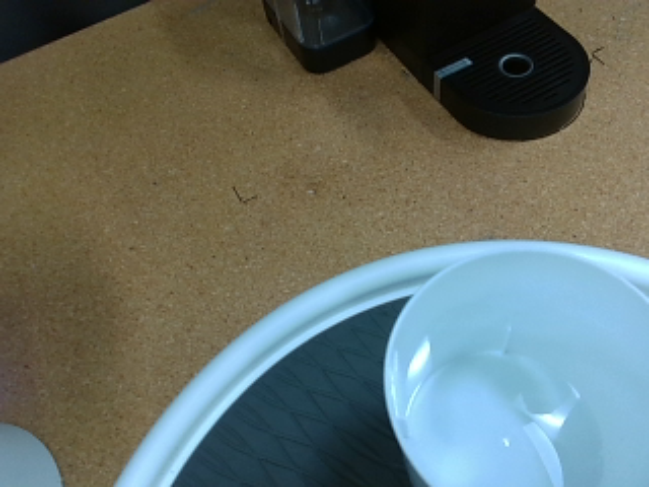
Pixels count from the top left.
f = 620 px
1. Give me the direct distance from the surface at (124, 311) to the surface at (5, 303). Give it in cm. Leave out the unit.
9.9
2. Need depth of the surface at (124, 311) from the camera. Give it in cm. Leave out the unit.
47.0
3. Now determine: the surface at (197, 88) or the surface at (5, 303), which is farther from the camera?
surface at (197, 88)
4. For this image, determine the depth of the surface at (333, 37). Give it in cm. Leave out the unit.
56.4
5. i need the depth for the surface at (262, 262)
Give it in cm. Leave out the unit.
47.9
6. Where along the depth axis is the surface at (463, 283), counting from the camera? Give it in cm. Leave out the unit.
17.6
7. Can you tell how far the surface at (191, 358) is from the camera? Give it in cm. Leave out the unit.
44.2
